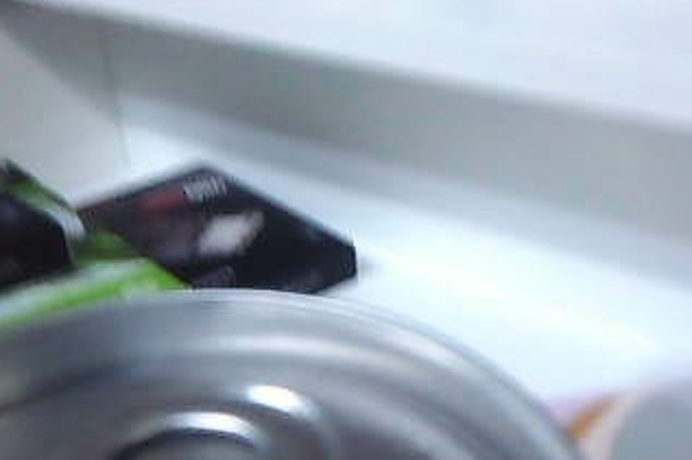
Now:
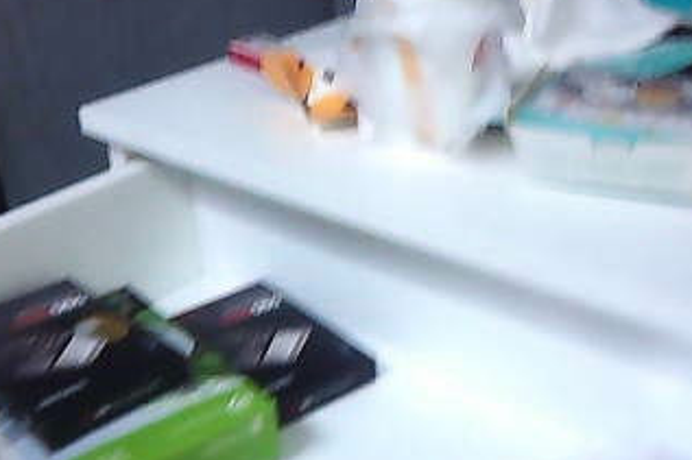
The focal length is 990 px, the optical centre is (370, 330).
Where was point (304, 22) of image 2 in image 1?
out of view
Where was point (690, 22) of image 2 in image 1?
out of view
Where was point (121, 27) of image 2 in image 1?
out of view
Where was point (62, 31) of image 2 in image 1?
out of view
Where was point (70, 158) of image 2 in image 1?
hidden
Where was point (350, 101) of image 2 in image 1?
out of view
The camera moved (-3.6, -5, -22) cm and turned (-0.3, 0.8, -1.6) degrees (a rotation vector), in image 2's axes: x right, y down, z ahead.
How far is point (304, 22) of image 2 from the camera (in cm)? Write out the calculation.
Same point in image 1: out of view, so can't triangulate
Estimated depth ≈ 144.5 cm
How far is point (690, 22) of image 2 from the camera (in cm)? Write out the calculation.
Same point in image 1: out of view, so can't triangulate
Estimated depth ≈ 80.7 cm
